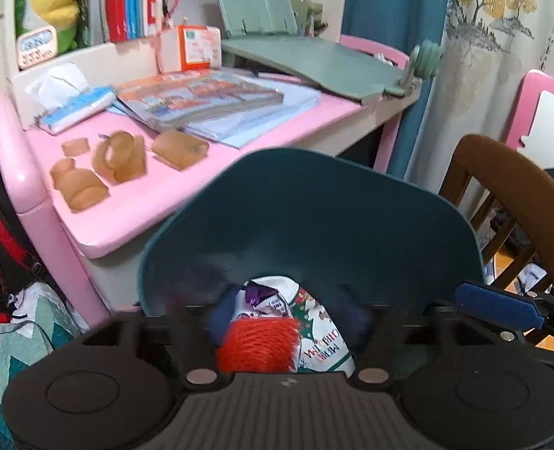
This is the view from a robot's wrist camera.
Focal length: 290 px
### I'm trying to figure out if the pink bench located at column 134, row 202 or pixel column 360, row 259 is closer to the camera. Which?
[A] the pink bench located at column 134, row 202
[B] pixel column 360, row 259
[A]

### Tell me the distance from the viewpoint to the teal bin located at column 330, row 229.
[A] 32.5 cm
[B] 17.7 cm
[A]

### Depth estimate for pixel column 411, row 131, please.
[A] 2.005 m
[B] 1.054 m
[B]

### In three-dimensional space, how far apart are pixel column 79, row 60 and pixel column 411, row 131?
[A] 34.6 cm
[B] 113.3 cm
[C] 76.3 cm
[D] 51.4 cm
[B]

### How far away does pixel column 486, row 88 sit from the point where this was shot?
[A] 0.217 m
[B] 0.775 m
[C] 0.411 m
[B]

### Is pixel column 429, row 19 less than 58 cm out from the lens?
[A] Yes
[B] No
[B]

